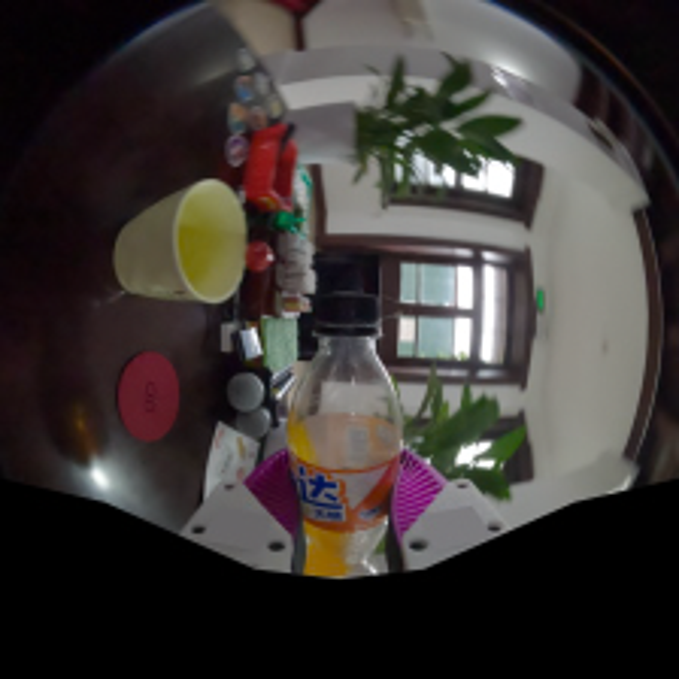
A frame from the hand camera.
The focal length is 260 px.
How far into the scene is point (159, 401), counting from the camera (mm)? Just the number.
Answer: 213
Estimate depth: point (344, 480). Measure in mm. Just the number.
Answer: 93
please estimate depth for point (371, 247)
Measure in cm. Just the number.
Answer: 323.2
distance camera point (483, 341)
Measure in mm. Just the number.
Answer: 3373
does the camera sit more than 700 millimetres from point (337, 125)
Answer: no
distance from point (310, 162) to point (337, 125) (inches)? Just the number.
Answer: 4.7
